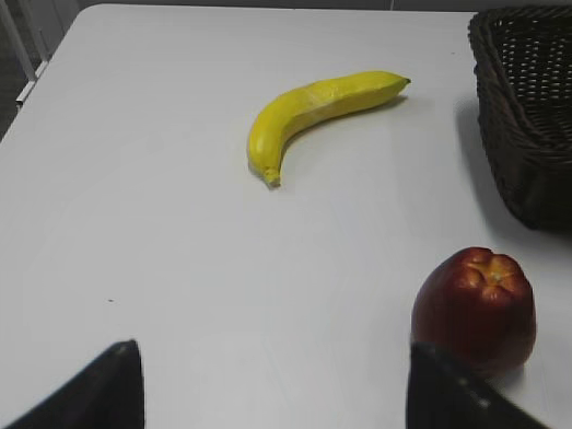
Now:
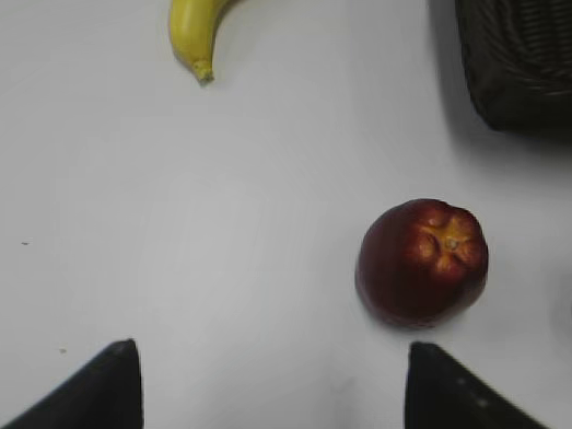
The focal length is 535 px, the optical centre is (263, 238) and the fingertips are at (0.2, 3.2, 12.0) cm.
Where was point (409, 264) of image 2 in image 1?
[458, 294]
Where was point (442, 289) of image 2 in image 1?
[491, 319]
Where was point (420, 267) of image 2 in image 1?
[468, 294]
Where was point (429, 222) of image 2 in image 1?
[473, 260]
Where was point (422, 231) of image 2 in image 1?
[467, 266]
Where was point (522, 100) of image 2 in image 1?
[545, 181]
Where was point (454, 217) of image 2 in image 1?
[495, 258]
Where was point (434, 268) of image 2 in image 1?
[481, 295]
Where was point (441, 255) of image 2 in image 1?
[487, 285]
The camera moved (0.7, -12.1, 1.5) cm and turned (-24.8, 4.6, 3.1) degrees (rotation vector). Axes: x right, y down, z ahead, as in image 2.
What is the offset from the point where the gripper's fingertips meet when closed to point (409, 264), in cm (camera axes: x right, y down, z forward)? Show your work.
In image 1: (458, 294)
Lens distortion: small
Corrected for the turn = (458, 294) rotated by (24.8, -4.6, -3.1) degrees = (415, 47)
Parallax in y = 47 - 264 = -217 px
Pixels from centre = 47 - 238 = -191 px
Depth = (focal length · move down - pixels from centre · move ahead) / parallax = (535 · (-12.1) - (-191) · 1.5) / (-217) = (-6473.5 - (-286.5)) / (-217) = -6187 / (-217) = 28.5 cm
Right of the camera = (x - centre x) · depth / focal length = (409 - 263) · 28.5 / 535 = 7.8 cm
Down from the camera = (y - centre y) · depth / focal length = (264 - 238) · 28.5 / 535 = 1.4 cm
Offset = (right, down, depth) - fingertips = (7.8, 1.4, 28.5) - (0.2, 3.2, 12.0) = (7.6, -1.8, 16.5) cm
Between the fingers? no
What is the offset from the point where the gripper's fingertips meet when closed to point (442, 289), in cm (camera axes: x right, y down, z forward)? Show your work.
In image 1: (491, 319)
Lens distortion: small
Corrected for the turn = (491, 319) rotated by (24.8, -4.6, -3.1) degrees = (446, 72)
Parallax in y = 72 - 289 = -217 px
Pixels from centre = 72 - 238 = -166 px
Depth = (focal length · move down - pixels from centre · move ahead) / parallax = (535 · (-12.1) - (-166) · 1.5) / (-217) = (-6473.5 - (-249)) / (-217) = -6224.5 / (-217) = 28.7 cm
Right of the camera = (x - centre x) · depth / focal length = (442 - 263) · 28.7 / 535 = 9.6 cm
Down from the camera = (y - centre y) · depth / focal length = (289 - 238) · 28.7 / 535 = 2.7 cm
Offset = (right, down, depth) - fingertips = (9.6, 2.7, 28.7) - (0.2, 3.2, 12.0) = (9.4, -0.5, 16.7) cm
Between the fingers? no
